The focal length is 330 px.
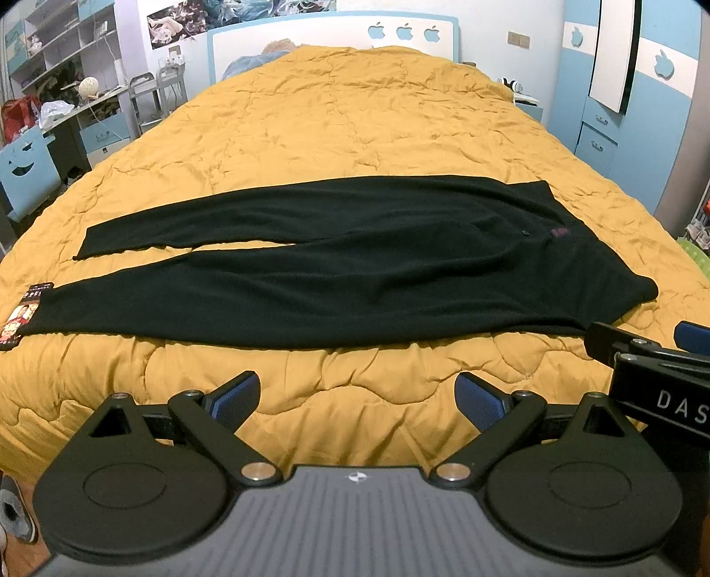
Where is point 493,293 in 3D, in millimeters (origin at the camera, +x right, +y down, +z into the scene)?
(133, -10, 307)

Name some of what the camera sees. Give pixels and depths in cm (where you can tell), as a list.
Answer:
- paper tag (22,315)
- yellow quilt (355,124): 87.5 cm

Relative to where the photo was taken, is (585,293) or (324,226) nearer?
(585,293)

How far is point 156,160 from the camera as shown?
74.9 cm

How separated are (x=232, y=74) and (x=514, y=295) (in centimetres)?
179.0

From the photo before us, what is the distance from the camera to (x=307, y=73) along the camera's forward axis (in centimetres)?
134.3

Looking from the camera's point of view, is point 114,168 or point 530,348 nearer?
point 530,348

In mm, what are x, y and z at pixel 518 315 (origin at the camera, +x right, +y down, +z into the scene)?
(143, 11, 272)

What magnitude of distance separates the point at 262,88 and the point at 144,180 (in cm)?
87.7

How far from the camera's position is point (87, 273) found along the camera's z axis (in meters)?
0.422

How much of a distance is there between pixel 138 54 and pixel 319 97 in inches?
73.78

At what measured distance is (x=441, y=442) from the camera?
22.7 centimetres

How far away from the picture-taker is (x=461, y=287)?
31.6 cm

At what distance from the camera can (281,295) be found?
31.1 cm

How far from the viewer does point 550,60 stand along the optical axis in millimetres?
1696

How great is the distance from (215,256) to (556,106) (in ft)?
9.147

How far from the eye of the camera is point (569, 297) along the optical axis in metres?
0.308

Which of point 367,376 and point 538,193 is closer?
point 367,376
